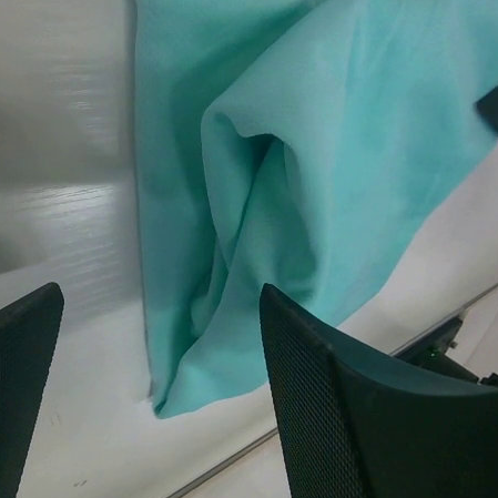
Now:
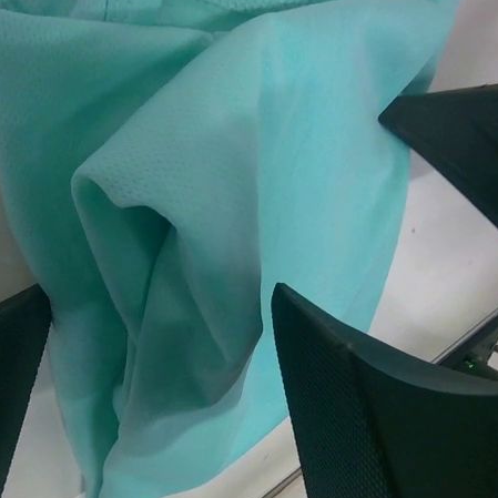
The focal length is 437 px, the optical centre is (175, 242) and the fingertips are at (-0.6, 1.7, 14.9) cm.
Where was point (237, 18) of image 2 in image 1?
out of view
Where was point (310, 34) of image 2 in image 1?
[401, 5]
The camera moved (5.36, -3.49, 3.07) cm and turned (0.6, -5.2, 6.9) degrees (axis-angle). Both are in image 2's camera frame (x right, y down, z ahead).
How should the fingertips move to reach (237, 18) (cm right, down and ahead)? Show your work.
Match in image 1: out of view, so can't triangulate
Estimated depth ≈ 14.2 cm
Right of the camera = (x - centre x) * depth / focal length = (237 - 175) * 14.2 / 437 = 2.0 cm
Down from the camera = (y - centre y) * depth / focal length = (18 - 242) * 14.2 / 437 = -7.3 cm
Offset = (right, down, depth) - fingertips = (2.0, -7.3, 14.2) - (-0.6, 1.7, 14.9) = (2.6, -9.0, -0.7) cm
Between the fingers? no
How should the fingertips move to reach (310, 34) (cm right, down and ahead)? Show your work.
Match in image 1: (401, 5)
Lens distortion: small
Without the rotation = (401, 5) rotated by (-0.6, 5.2, -6.9) degrees = (420, -30)
Disparity in x = 420 - 310 = 110 px
Pixels from centre = 420 - 175 = 245 px
Depth = (focal length * move right - pixels from centre * move ahead) / disparity = (437 * 5.36 - 245 * 3.07) / 110 = (2342.32 - 752.15) / 110 = 1590.17 / 110 = 14.5 cm
Right of the camera = (x - centre x) * depth / focal length = (310 - 175) * 14.5 / 437 = 4.5 cm
Down from the camera = (y - centre y) * depth / focal length = (34 - 242) * 14.5 / 437 = -6.9 cm
Offset = (right, down, depth) - fingertips = (4.5, -6.9, 14.5) - (-0.6, 1.7, 14.9) = (5.1, -8.6, -0.4) cm
Between the fingers? no
